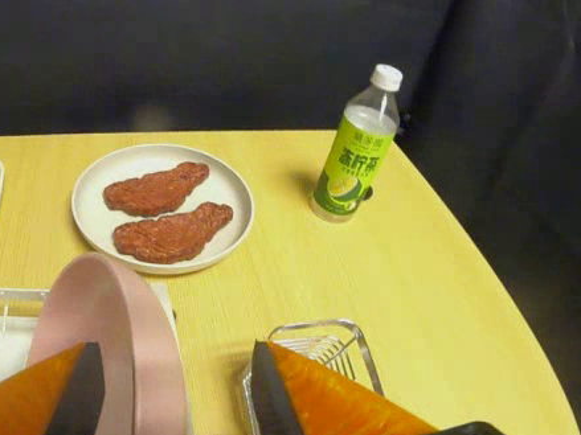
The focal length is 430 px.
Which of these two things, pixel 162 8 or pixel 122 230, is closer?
pixel 122 230

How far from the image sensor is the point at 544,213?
0.822m

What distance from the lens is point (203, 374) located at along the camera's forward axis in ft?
1.115

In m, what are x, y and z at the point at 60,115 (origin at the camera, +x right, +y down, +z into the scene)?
(-0.340, -0.173, 0.564)

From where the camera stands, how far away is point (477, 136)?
884 mm

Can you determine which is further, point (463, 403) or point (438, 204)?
point (438, 204)

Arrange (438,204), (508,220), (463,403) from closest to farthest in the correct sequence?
1. (463,403)
2. (438,204)
3. (508,220)

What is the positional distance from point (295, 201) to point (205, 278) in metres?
0.179

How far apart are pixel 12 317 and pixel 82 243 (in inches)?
4.82

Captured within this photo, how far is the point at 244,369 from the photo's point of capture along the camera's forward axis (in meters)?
0.353

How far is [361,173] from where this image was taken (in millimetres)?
474

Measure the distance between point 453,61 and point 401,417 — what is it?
93.0cm

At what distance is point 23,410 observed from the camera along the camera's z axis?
8.6 cm

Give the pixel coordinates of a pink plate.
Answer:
[126,384]

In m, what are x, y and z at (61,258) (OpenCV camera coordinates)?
(-0.222, 0.051, 0.384)

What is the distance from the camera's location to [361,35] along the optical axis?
70.6cm

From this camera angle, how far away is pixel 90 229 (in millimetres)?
409

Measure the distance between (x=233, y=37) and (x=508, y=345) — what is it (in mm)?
611

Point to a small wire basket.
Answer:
(318, 344)

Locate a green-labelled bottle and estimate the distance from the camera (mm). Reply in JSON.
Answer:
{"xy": [355, 146], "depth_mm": 451}
